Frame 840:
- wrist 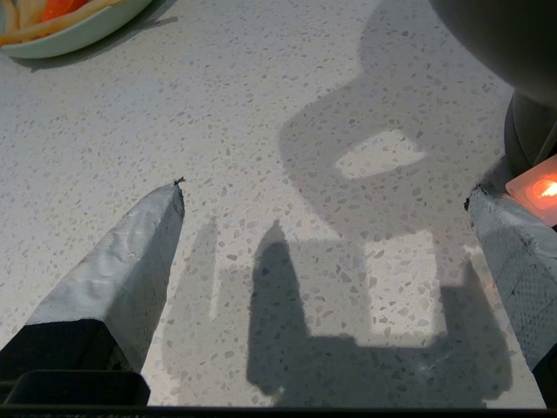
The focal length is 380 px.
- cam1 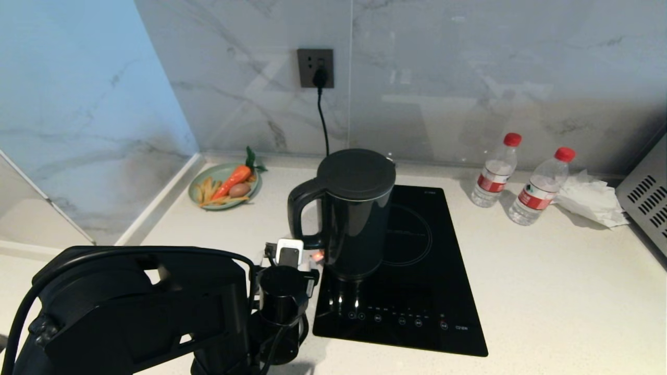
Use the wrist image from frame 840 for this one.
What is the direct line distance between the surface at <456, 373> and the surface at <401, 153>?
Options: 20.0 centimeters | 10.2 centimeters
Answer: 10.2 centimeters
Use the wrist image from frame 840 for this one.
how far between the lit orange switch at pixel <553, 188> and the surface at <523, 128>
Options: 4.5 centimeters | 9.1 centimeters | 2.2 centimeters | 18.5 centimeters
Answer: 4.5 centimeters
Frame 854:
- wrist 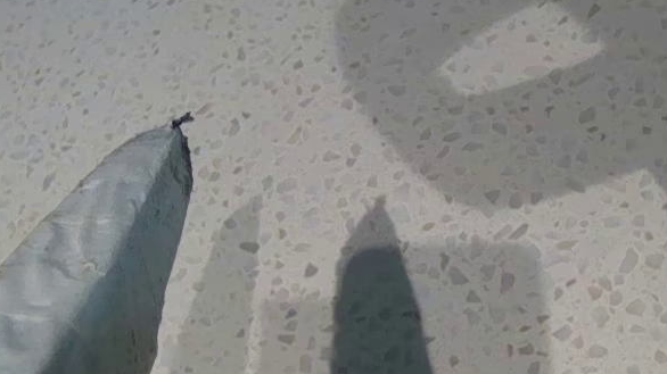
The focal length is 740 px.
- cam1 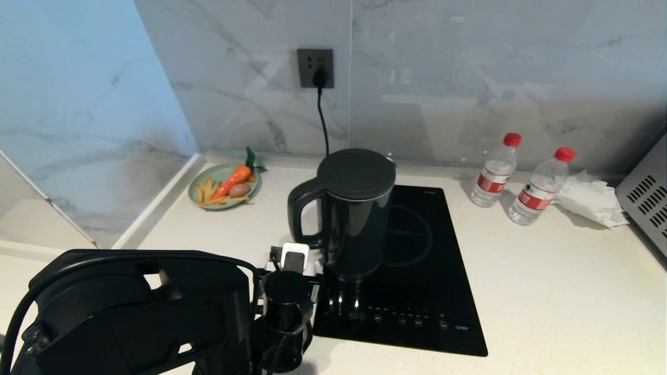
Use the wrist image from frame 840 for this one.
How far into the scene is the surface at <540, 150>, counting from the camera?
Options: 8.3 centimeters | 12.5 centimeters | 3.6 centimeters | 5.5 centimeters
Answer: 12.5 centimeters
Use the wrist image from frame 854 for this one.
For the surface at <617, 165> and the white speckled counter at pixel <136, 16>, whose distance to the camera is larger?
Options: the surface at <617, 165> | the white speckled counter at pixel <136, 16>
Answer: the white speckled counter at pixel <136, 16>
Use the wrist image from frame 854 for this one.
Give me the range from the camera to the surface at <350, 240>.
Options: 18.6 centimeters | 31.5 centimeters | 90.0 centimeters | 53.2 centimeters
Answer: 18.6 centimeters
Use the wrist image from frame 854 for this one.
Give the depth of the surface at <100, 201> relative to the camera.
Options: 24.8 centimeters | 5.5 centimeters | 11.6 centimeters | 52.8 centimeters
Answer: 11.6 centimeters
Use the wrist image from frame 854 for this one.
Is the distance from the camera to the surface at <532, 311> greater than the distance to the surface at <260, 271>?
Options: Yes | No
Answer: No
